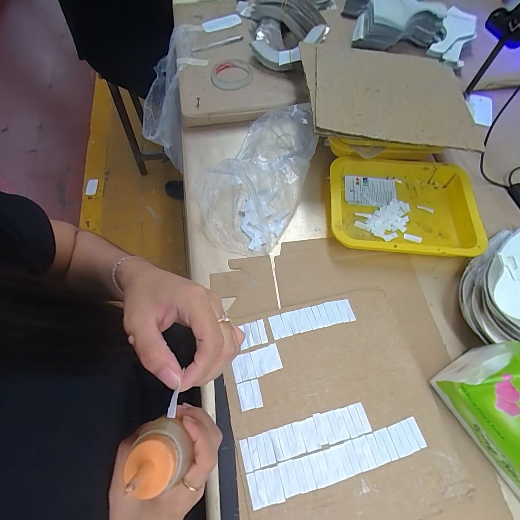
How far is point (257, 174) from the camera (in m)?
0.476
